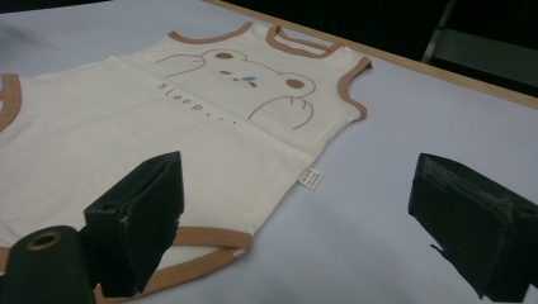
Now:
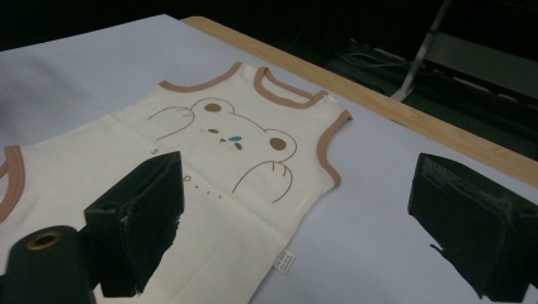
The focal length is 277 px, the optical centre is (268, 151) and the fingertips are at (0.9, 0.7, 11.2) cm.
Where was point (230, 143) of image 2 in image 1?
[243, 82]
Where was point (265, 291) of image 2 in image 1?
[290, 203]
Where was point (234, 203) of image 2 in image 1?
[250, 127]
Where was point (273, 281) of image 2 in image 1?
[298, 195]
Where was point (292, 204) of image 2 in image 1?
[316, 130]
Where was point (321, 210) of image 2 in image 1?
[348, 137]
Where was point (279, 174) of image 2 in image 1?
[299, 106]
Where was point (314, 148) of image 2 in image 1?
[334, 87]
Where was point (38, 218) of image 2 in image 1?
[33, 136]
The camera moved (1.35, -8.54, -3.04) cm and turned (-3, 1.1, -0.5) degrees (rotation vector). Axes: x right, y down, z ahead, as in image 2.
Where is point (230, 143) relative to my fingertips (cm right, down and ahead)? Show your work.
Same point in image 1: (243, 82)
Lens distortion: small
Without the rotation = (243, 82) rotated by (3, -1.1, 0.5) degrees = (238, 66)
Disparity in y = 66 - 143 = -77 px
Pixels from centre = 66 - 151 = -85 px
Depth = (focal length * move down - pixels from centre * move ahead) / disparity = (277 * (-8.54) - (-85) * (-3.04)) / (-77) = (-2365.58 - 258.4) / (-77) = -2623.98 / (-77) = 34.1 cm
Right of the camera = (x - centre x) * depth / focal length = (230 - 268) * 34.1 / 277 = -4.7 cm
Down from the camera = (y - centre y) * depth / focal length = (143 - 151) * 34.1 / 277 = -1.0 cm
Offset = (right, down, depth) - fingertips = (-4.7, -1.0, 34.1) - (0.9, 0.7, 11.2) = (-5.6, -1.7, 22.9) cm
Would closing now pinch that exact spot? no
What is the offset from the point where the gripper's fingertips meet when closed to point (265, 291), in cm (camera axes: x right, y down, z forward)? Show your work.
Same point in image 1: (290, 203)
Lens distortion: small
Without the rotation = (290, 203) rotated by (3, -1.1, 0.5) degrees = (284, 188)
Disparity in y = 188 - 291 = -103 px
Pixels from centre = 188 - 151 = 37 px
Depth = (focal length * move down - pixels from centre * move ahead) / disparity = (277 * (-8.54) - 37 * (-3.04)) / (-103) = (-2365.58 - (-112.48)) / (-103) = -2253.1 / (-103) = 21.9 cm
Right of the camera = (x - centre x) * depth / focal length = (265 - 268) * 21.9 / 277 = -0.2 cm
Down from the camera = (y - centre y) * depth / focal length = (291 - 151) * 21.9 / 277 = 11.1 cm
Offset = (right, down, depth) - fingertips = (-0.2, 11.1, 21.9) - (0.9, 0.7, 11.2) = (-1.1, 10.4, 10.7) cm
Would closing now pinch that exact spot? no
